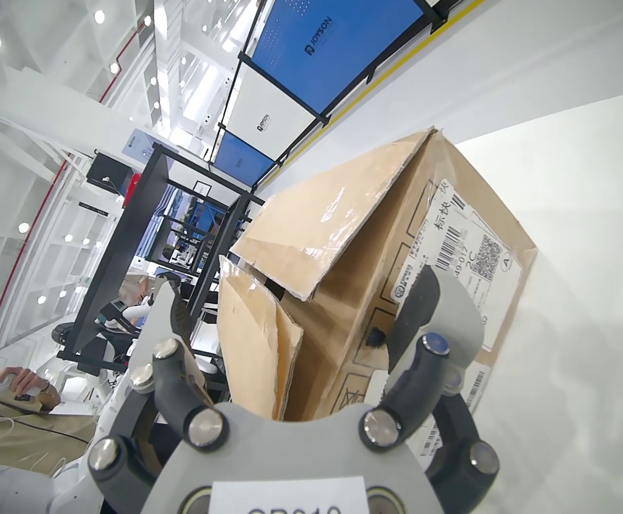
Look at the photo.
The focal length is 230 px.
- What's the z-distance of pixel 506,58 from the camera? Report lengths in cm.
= 95.8
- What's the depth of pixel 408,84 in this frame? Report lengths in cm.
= 160.2
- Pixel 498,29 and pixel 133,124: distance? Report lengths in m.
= 3.725
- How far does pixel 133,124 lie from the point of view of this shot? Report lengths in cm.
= 287.2
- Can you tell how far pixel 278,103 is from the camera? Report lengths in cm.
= 265.8
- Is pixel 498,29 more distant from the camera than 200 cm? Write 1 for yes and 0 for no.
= 0
